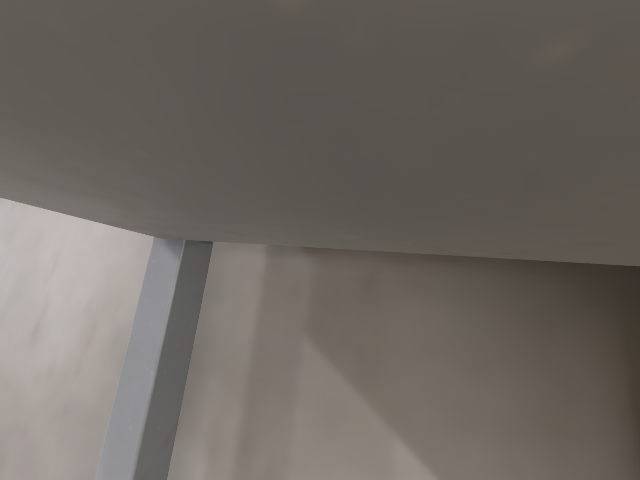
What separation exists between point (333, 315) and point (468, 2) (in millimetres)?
324

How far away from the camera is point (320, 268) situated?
348mm

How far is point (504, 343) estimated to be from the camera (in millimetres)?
270

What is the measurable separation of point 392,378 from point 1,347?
754mm

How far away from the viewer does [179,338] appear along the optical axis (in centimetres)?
25.9

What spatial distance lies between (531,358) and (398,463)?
18.0cm

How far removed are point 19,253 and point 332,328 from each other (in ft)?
2.368

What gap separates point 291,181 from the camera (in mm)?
86

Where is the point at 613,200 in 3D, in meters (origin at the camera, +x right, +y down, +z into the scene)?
(0.086, -0.012, 0.074)

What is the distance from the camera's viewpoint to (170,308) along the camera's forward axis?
0.812 ft

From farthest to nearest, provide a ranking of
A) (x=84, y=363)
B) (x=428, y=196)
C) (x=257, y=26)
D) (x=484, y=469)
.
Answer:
(x=84, y=363), (x=484, y=469), (x=428, y=196), (x=257, y=26)

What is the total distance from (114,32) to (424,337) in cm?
33.0

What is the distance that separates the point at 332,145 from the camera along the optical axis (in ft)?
0.203

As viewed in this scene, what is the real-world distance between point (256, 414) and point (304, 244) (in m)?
0.266

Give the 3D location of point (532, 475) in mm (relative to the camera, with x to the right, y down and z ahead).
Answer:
(203, 225, 241)

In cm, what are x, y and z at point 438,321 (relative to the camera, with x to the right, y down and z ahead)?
(13.7, 9.4, 29.2)

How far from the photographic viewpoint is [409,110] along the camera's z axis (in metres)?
0.048

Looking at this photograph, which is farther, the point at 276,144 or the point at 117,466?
the point at 117,466

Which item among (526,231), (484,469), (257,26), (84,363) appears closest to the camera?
(257,26)

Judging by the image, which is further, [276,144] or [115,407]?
[115,407]

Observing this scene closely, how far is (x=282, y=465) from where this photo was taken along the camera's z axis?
0.307m

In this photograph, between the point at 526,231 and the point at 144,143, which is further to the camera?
the point at 526,231

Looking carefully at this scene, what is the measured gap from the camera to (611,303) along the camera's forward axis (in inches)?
9.91
